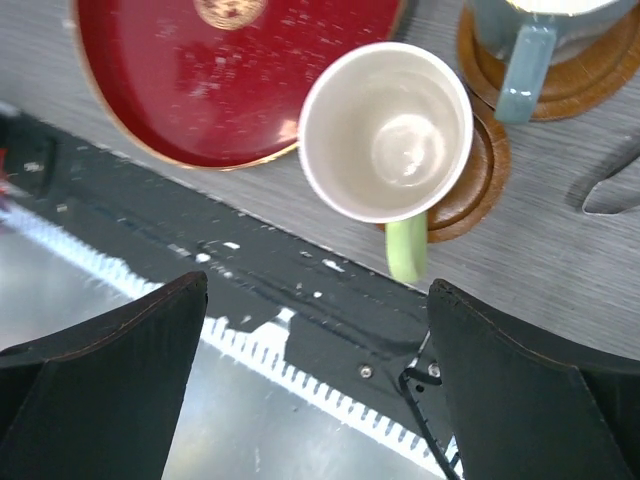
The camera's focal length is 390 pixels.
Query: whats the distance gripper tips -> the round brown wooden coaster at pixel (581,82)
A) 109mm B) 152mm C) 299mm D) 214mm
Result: D
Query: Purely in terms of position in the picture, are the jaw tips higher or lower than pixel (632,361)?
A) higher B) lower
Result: A
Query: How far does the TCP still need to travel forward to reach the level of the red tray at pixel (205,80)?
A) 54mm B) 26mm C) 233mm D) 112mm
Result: C
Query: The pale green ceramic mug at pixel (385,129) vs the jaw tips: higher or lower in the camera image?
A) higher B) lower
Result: A
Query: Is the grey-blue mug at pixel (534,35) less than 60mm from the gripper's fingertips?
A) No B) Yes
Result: A
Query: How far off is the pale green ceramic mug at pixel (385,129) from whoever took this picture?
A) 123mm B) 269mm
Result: B
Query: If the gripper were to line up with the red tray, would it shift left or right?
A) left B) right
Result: A
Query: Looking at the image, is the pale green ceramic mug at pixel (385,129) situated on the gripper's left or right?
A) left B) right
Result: B
